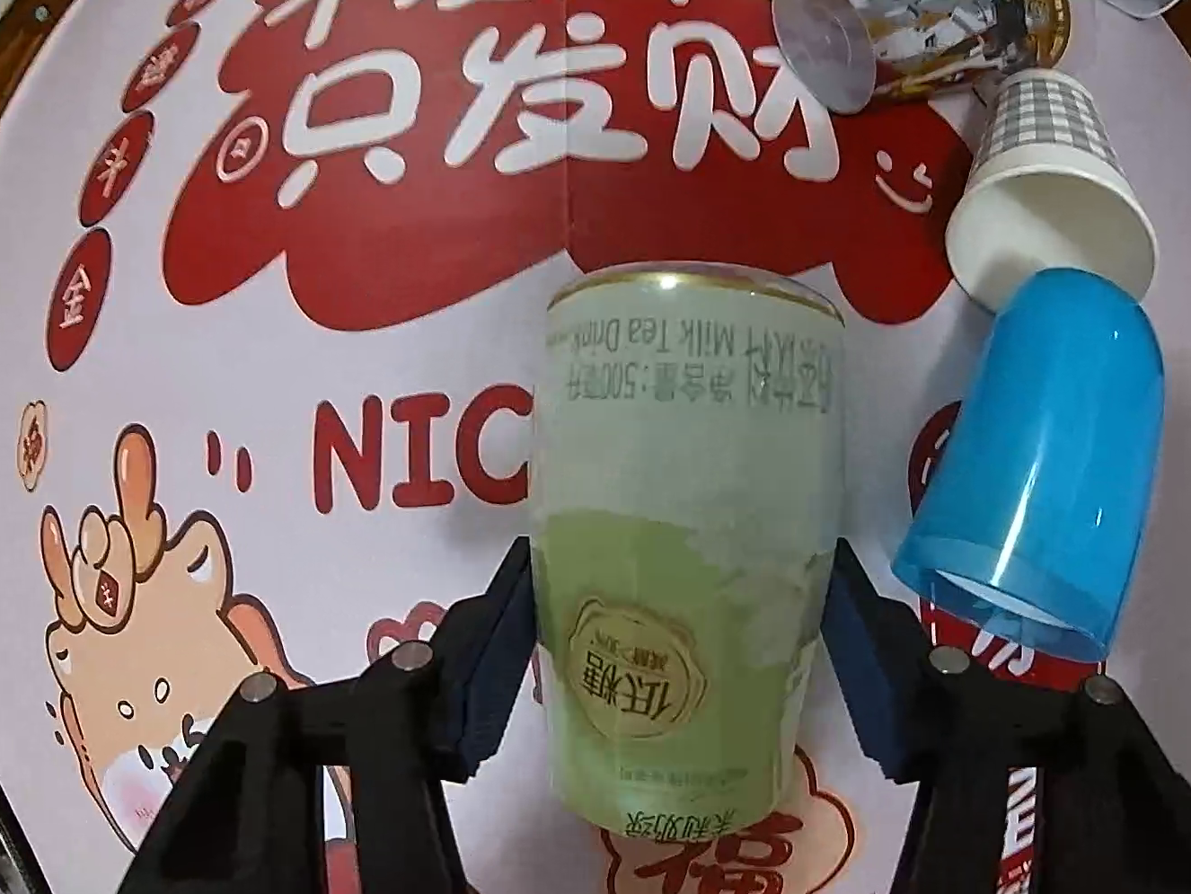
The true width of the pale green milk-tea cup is 0.055 metres.
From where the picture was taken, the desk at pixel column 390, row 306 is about 0.146 metres away.
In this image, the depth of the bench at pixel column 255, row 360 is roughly 0.137 metres.
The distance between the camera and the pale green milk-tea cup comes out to 0.085 metres.
